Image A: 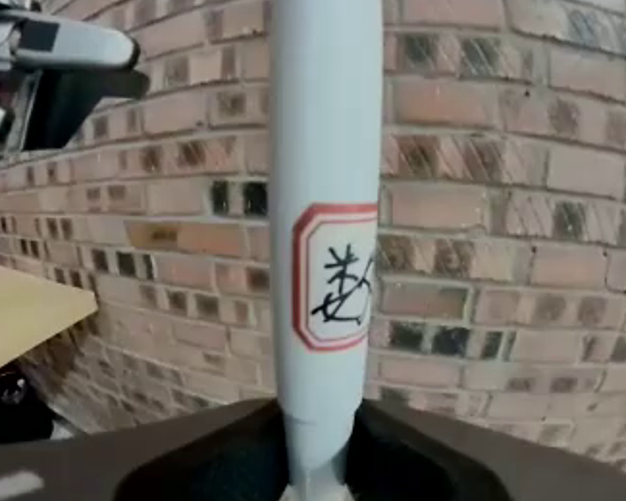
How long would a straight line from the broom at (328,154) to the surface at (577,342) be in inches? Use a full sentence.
Going straight from the broom at (328,154) to the surface at (577,342) covers 18.5 inches.

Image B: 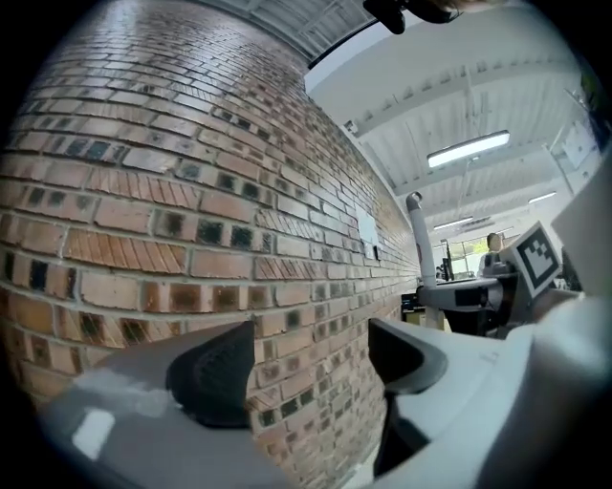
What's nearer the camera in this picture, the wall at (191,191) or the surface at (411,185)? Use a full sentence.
Looking at the wall at (191,191) and the surface at (411,185), the camera sits closer to the wall at (191,191).

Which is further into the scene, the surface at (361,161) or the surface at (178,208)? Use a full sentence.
For the surface at (361,161) versus the surface at (178,208), the deeper object is the surface at (361,161).

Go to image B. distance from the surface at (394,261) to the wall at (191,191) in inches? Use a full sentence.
The direct distance between the surface at (394,261) and the wall at (191,191) works out to 52.8 inches.

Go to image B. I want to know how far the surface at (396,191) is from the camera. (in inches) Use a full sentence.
The surface at (396,191) has a depth from the camera of 92.4 inches.

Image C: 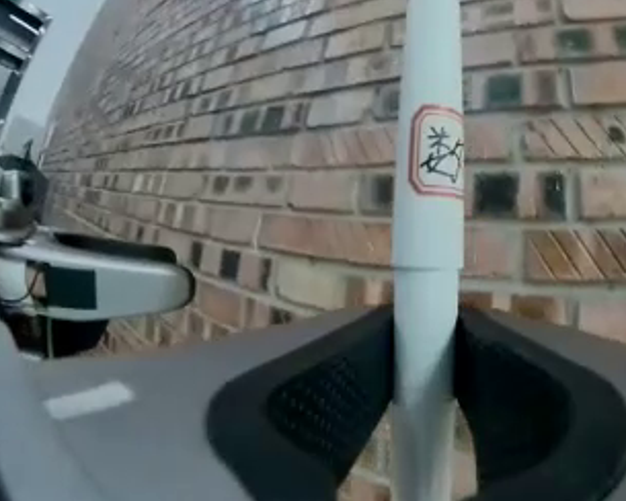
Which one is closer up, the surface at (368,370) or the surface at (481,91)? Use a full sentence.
Of the surface at (368,370) and the surface at (481,91), the shallower in depth is the surface at (368,370).

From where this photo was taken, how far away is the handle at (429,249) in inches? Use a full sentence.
From the viewpoint of this photo, the handle at (429,249) is 3.7 inches away.

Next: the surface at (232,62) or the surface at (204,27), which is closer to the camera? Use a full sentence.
In this photo, of the surface at (232,62) and the surface at (204,27), the one closer to the camera is the surface at (232,62).

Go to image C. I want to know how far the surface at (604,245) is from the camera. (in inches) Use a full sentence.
Along the camera's viewing axis, the surface at (604,245) is 8.0 inches out.

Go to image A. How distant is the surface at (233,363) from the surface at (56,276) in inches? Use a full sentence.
The vector from the surface at (56,276) to the surface at (233,363) has a length of 20.0 inches.

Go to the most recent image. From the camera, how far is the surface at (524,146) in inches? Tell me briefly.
The surface at (524,146) sits 9.9 inches from the camera.

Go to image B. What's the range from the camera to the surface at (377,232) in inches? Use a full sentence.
The camera is separated from the surface at (377,232) by 36.8 inches.

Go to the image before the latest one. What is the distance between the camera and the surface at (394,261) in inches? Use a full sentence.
From where the picture was taken, the surface at (394,261) is about 44.9 inches away.

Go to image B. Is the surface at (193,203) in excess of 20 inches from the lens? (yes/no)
no

